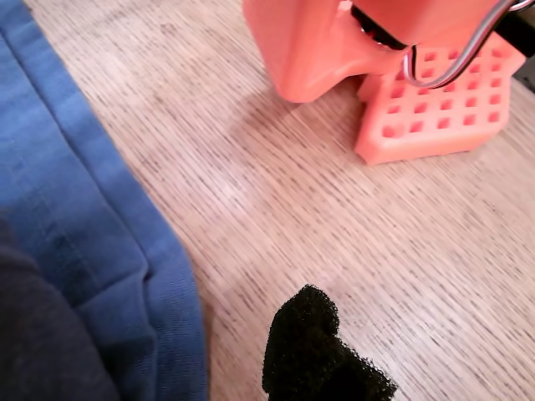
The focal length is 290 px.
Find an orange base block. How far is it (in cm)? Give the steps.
Location: (435, 104)
Edge pixels: (359, 133), (510, 82)
Size in the image = √((510 − 359)² + (133 − 82)²) = 159 px
Physical size ≈ 7.5 cm
Distance from the camera = focal length × physical size ÷ size in the image = 290 × 7.5 ÷ 159 = 13.7 cm
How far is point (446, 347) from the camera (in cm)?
11.4
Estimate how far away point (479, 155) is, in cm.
14.6
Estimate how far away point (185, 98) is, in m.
0.152
